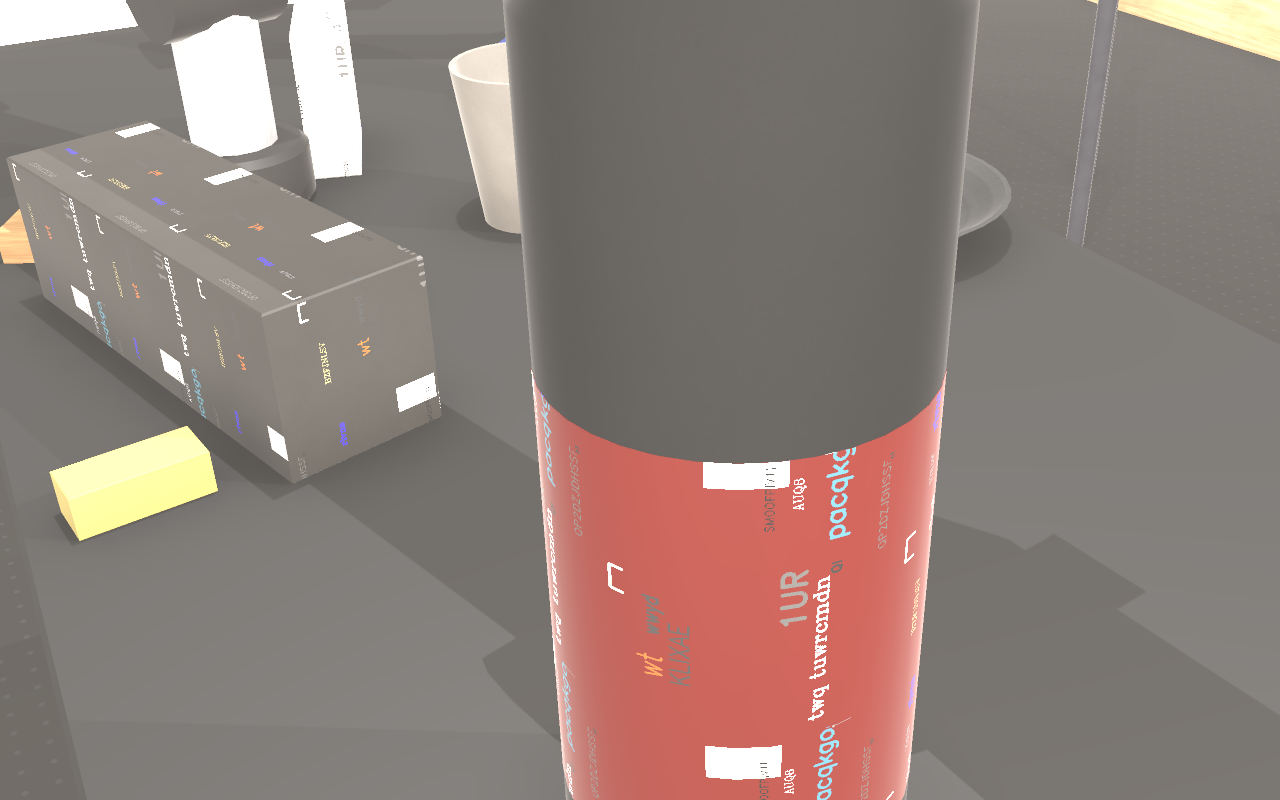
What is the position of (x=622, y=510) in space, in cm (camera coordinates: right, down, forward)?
(-0.3, 2.2, 27.6)

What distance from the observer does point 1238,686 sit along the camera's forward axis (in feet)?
1.407

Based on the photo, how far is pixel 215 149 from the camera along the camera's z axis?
2.488 feet

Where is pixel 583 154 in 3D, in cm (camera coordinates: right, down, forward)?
(-1.0, -4.3, 24.2)

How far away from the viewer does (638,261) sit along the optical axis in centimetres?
24.6

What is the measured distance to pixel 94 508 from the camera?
0.511m

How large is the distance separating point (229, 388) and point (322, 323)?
5.8 centimetres

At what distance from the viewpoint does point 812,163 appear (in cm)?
23.3

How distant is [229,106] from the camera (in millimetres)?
747

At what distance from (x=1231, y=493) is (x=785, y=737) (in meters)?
0.292

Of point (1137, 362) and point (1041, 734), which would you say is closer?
point (1041, 734)

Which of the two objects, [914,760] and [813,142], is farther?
[914,760]

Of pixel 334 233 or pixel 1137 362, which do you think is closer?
pixel 334 233

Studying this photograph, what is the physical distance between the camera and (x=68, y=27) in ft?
11.997

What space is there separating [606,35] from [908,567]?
13.2 centimetres

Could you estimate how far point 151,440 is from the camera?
538mm

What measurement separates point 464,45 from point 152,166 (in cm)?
45.3
